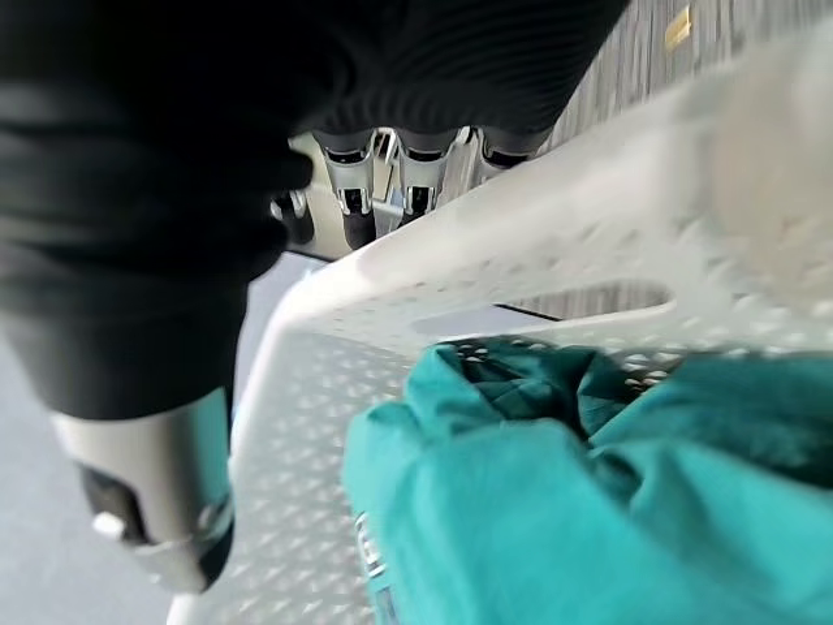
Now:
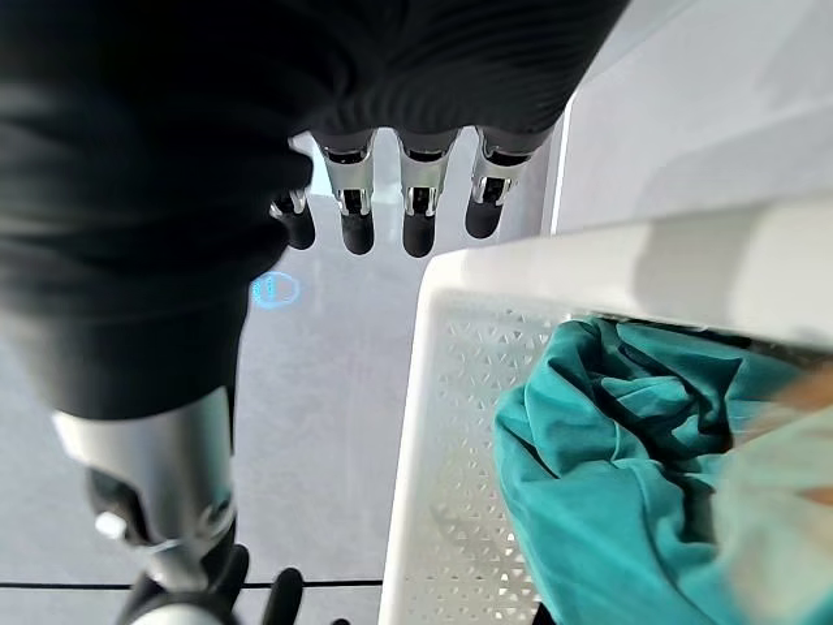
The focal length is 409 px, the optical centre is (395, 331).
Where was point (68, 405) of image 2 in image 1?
on the gripper
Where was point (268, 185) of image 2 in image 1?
on the gripper
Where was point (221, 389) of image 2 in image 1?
on the gripper
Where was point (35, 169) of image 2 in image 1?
on the gripper
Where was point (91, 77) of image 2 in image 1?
on the gripper
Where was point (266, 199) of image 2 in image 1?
on the gripper
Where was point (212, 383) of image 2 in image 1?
on the gripper
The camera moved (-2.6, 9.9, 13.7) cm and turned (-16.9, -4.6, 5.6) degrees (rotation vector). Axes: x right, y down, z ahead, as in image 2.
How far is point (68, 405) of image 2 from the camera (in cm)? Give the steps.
Same point in image 1: it moves with the camera, so can't triangulate
Estimated depth: about 6.0 cm
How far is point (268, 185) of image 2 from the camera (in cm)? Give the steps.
Same point in image 1: it moves with the camera, so can't triangulate
Estimated depth: about 5.9 cm
